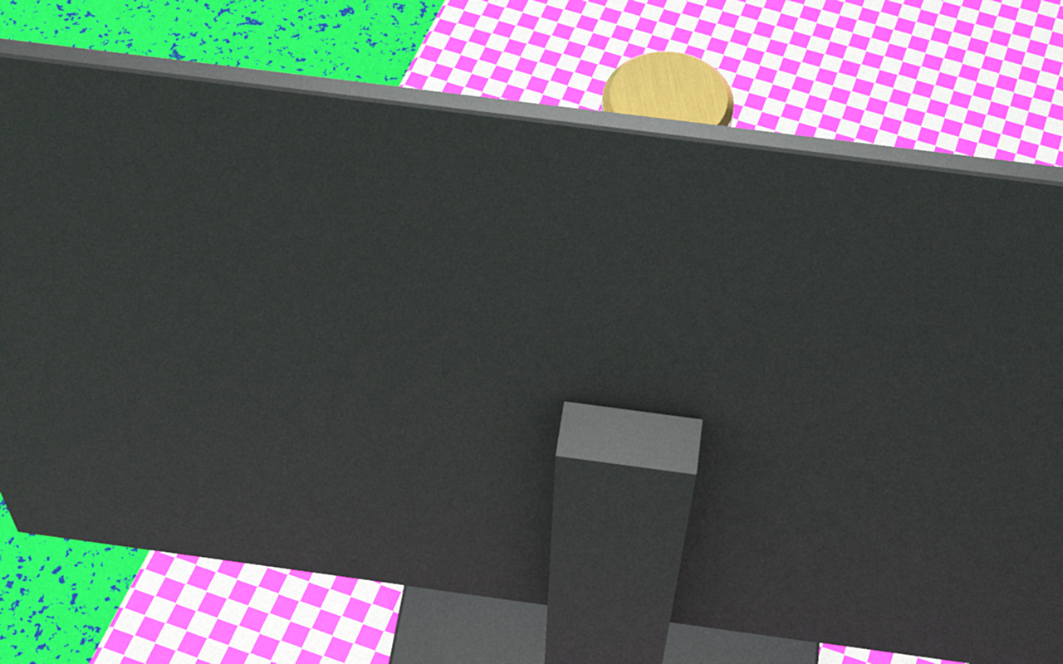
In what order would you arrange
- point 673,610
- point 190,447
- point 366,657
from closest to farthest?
point 190,447, point 673,610, point 366,657

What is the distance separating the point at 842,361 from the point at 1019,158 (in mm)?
528

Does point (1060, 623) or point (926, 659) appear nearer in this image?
point (1060, 623)

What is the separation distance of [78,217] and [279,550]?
25.9cm

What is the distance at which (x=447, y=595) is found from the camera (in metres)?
1.010

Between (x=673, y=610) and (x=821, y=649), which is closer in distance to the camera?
(x=673, y=610)

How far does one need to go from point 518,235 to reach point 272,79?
0.105 metres

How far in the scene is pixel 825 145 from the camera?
2.026 ft

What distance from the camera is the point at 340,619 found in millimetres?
1012

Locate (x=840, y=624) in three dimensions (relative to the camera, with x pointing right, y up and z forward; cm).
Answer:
(14.4, -13.6, 89.3)

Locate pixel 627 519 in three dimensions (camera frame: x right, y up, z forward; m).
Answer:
(0.039, -0.077, 0.782)

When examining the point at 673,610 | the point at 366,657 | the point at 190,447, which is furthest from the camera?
the point at 366,657

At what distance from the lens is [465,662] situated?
3.245 feet

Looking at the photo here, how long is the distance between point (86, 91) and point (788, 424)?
297mm

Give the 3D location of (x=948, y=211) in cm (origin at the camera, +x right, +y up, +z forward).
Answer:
(13.7, 4.0, 63.0)

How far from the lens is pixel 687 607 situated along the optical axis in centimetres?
90.1

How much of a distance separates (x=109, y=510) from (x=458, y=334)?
256mm

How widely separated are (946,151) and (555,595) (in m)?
0.481

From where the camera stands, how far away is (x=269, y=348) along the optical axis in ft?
2.500

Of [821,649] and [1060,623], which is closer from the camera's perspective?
[1060,623]

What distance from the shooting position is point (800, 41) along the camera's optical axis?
1.241 metres

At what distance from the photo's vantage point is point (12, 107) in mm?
656

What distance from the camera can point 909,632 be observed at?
0.890 m
